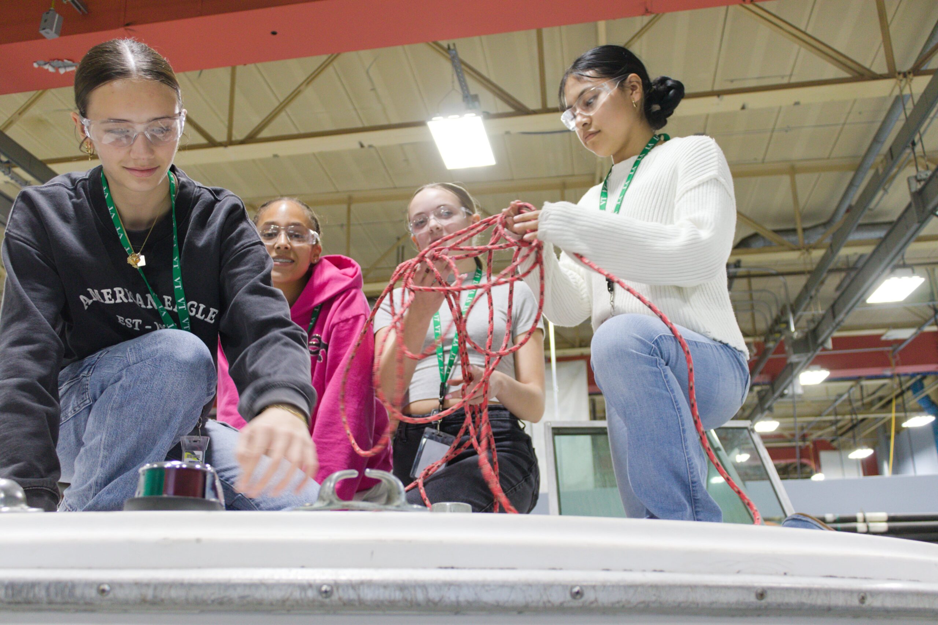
Is the green lanyard @ [622, 196] at a shallower depth than the safety glasses @ [134, 130]? (yes/no)
no
Is the gold necklace @ [138, 255] at a shallower depth than the surface at [444, 471]? (yes/no)
yes
depth of the surface at [156, 253]
In this image, the depth of the surface at [156, 253] is roughly 6.5 feet.
Give the depth of the girl in white sweater @ [659, 263] relative to the camera.
From the viewpoint of this photo, the girl in white sweater @ [659, 263] is 6.5 feet away.
